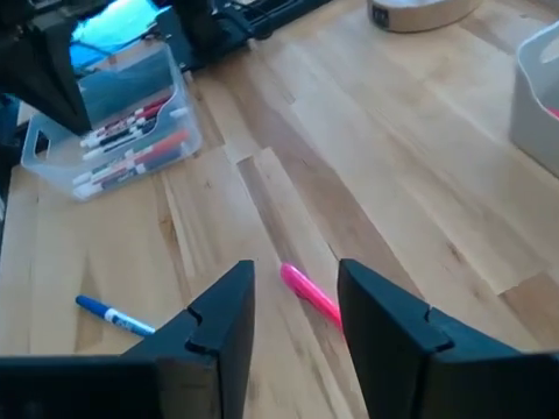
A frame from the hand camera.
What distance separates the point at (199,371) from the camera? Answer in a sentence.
It's about 5.0 cm away.
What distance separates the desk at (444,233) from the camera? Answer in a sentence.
It's about 31.4 cm away.
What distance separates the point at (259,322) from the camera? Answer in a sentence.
It's about 31.4 cm away.
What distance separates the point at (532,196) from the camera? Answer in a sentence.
It's about 31.1 cm away.
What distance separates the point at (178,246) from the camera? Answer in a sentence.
It's about 38.3 cm away.
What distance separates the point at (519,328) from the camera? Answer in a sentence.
It's about 26.1 cm away.
